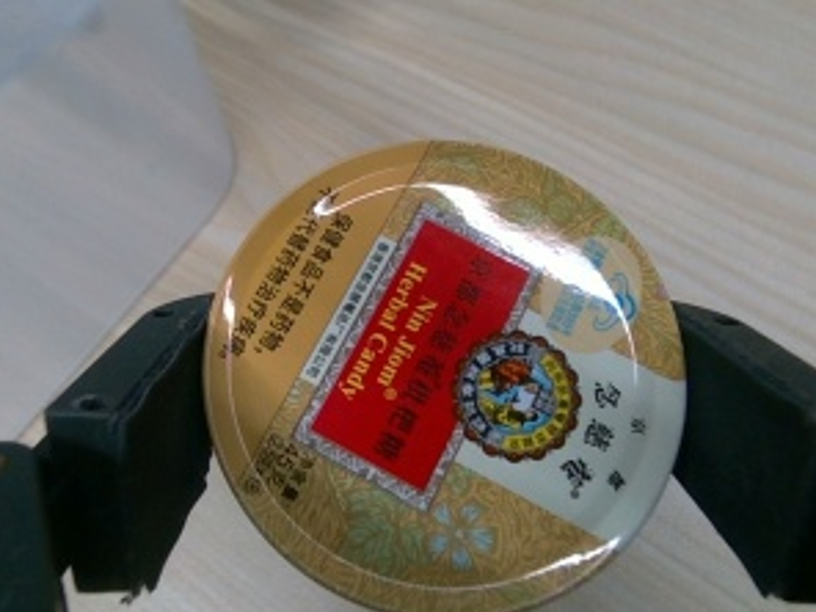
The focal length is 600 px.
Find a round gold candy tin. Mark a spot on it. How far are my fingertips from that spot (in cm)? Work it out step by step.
Where the fingertips would meet: at (421, 321), depth ≈ 11.2 cm
Round gold candy tin: at (445, 354), depth ≈ 7.4 cm
Ahead = object depth − fingertip depth = 7.4 − 11.2 = -3.8 cm
Right of the fingertips ≈ 0.0 cm
Down from the fingertips ≈ 0.2 cm
Straight-line distance = √(ahead² + right² + down²) = √((-3.8)² + 0.0² + 0.2²) = 3.8 cm
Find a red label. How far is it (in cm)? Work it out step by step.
Location: (450, 296)
Opposite edges: (366, 462), (476, 243)
Size in pixels = √((476 − 366)² + (462 − 243)²) = 245 px
True size ≈ 3.0 cm
Depth = focal length × true size / size in pixels = 600 × 3.0 / 245 = 7.3 cm
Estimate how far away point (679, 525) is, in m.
0.155
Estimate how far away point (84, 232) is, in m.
0.187
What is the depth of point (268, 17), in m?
0.216
